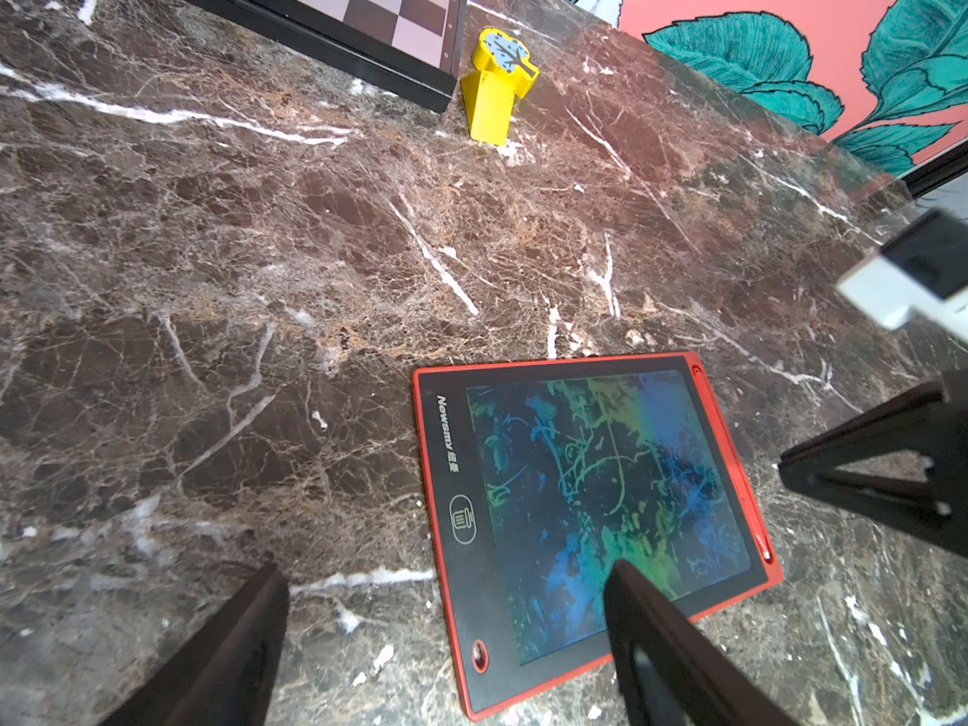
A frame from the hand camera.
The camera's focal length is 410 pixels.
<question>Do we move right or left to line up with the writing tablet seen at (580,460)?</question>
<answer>right</answer>
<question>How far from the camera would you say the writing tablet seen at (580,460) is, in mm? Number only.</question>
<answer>228</answer>
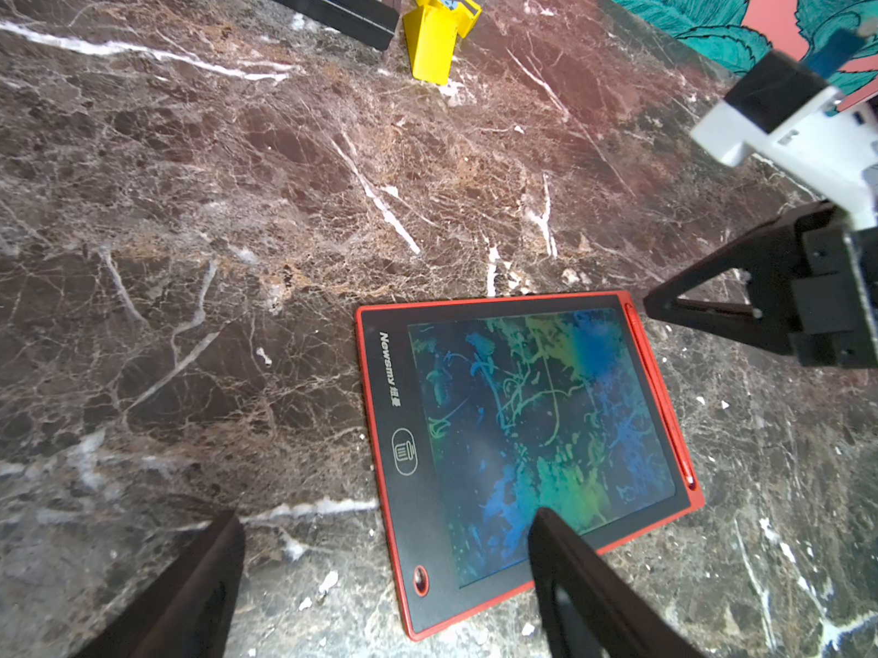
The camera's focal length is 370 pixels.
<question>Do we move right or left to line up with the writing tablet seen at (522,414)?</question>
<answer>right</answer>
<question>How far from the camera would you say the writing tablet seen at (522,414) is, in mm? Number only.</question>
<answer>211</answer>
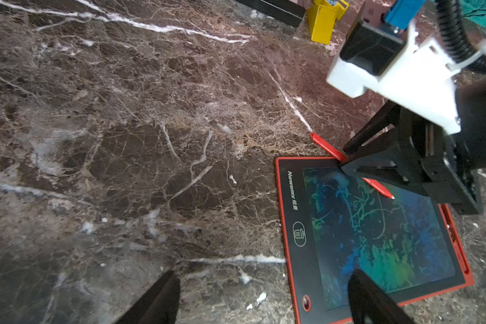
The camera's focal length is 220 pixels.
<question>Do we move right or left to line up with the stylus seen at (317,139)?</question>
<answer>right</answer>
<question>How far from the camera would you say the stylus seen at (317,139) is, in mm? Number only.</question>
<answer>240</answer>
